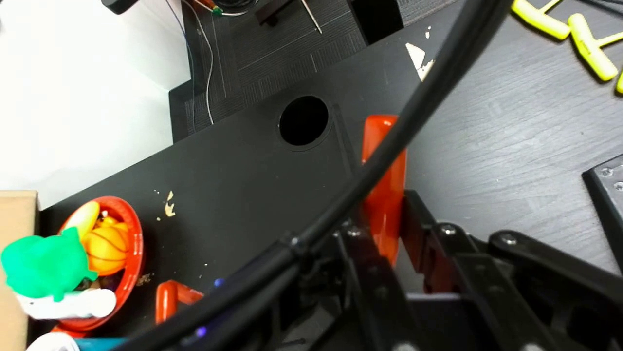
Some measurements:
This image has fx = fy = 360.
**depth from camera for the longest red wrench at (390, 195)**
Approx. 0.159 metres

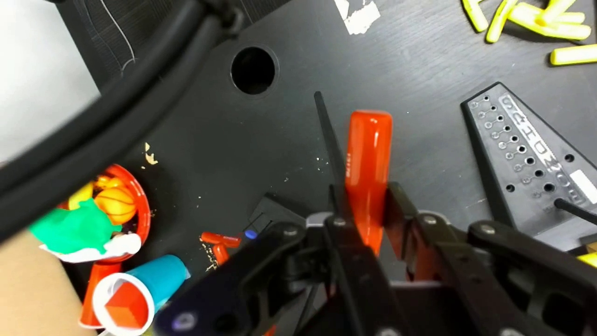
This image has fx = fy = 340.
**depth from camera for the holder at (274, 211)**
Approx. 0.550 metres

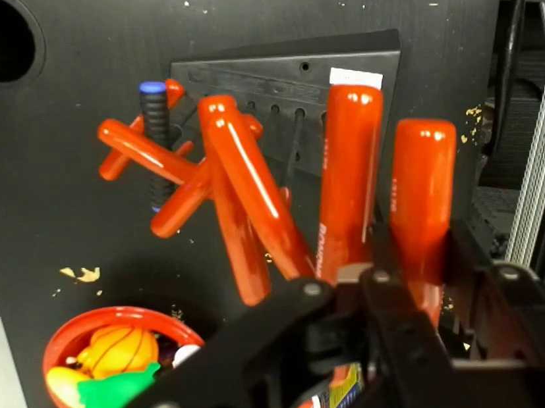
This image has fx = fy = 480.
**depth from camera for the longest red wrench at (423, 179)**
Approx. 0.149 metres

